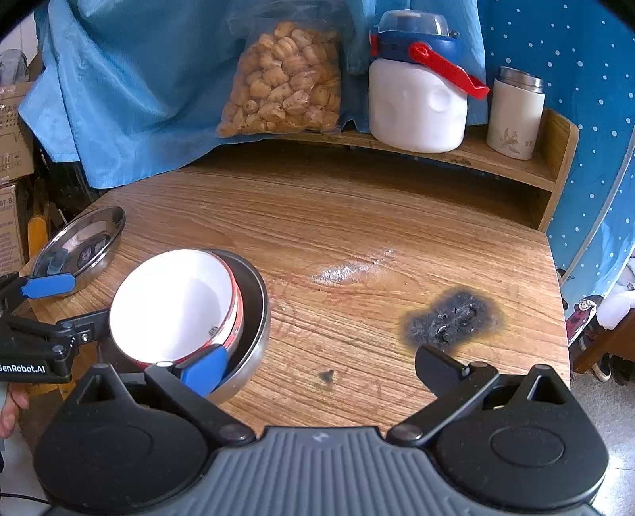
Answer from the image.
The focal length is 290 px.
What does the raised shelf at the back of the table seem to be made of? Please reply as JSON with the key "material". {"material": "wood"}
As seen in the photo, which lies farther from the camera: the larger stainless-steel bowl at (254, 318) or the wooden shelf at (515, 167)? wooden shelf
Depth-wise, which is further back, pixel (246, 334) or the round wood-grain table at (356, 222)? round wood-grain table at (356, 222)
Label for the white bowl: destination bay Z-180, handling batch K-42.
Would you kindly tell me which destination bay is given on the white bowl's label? Z-180
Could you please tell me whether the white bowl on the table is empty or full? Empty
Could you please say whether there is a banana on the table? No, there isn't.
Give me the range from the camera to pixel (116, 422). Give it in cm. 4.9
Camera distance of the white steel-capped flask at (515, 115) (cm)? 24.3
